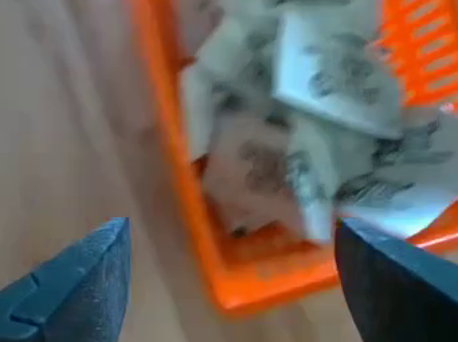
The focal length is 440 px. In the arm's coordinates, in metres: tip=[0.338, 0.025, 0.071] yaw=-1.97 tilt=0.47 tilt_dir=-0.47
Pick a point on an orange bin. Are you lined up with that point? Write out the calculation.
Orange bin: at (266, 267)
Where the gripper would land: (214, 223)
Error right in the image ≈ 0.016 m
Error up in the image ≈ -0.014 m
Image right, in the arm's axes = (cos(yaw), sin(yaw)) = (cos(-1.97), sin(-1.97)) = (-0.389, -0.921)
Image up, in the arm's axes = (-sin(yaw), cos(yaw)) = (0.921, -0.389)
Move = error right · image right + error up · image up = 0.016 · (-0.389, -0.921) + (-0.014) · (0.921, -0.389) = (-0.019, -0.009) m
New position = tip + move = (0.338, 0.025) + (-0.019, -0.009) = (0.319, 0.016) m
Length of the move = √((-0.019)² + (-0.009)²) = 0.021 m
Lined up (within 0.02 m)? 0.021 ≥ 0.02, so no
